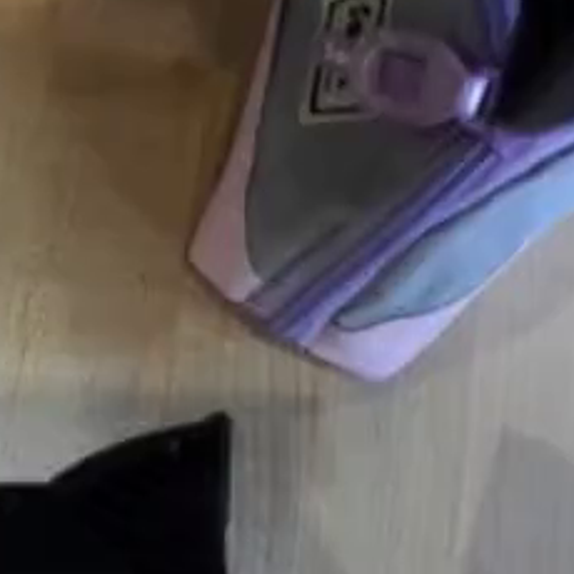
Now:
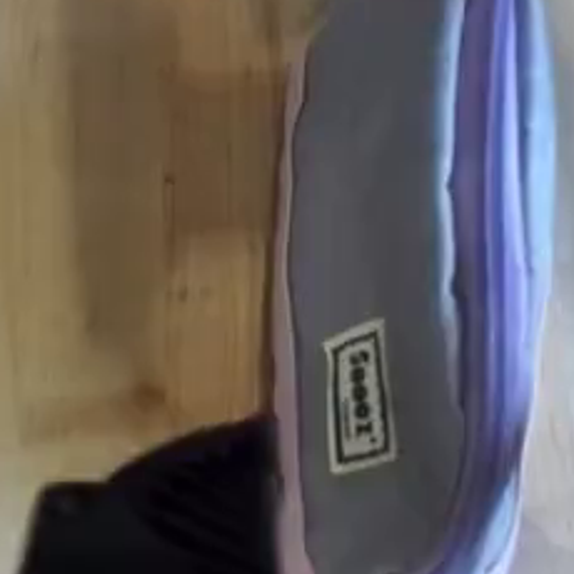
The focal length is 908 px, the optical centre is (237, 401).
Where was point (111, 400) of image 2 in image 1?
[149, 67]
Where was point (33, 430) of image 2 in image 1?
[61, 80]
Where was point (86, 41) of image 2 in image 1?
out of view
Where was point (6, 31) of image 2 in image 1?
out of view
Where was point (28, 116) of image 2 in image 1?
out of view
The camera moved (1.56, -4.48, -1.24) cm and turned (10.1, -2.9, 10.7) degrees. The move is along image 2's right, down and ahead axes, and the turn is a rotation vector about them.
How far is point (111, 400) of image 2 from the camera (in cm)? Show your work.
Match in image 1: (149, 67)
Lens distortion: small
Corrected for the turn = (149, 67) rotated by (-10.1, 2.9, -10.7) degrees = (155, 256)
Shift in y = 256 - 400 = -144 px
Pixels from centre = 256 - 401 = -145 px
Depth = (focal length · move down - pixels from centre · move ahead) / shift = (908 · (-4.48) - (-145) · (-1.24)) / (-144) = (-4067.84 - 179.8) / (-144) = -4247.64 / (-144) = 29.5 cm
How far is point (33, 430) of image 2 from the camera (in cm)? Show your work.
Match in image 1: (61, 80)
Lens distortion: small
Corrected for the turn = (61, 80) rotated by (-10.1, 2.9, -10.7) degrees = (75, 284)
Shift in y = 284 - 430 = -146 px
Pixels from centre = 284 - 401 = -117 px
Depth = (focal length · move down - pixels from centre · move ahead) / shift = (908 · (-4.48) - (-117) · (-1.24)) / (-146) = (-4067.84 - 145.08) / (-146) = -4212.92 / (-146) = 28.9 cm
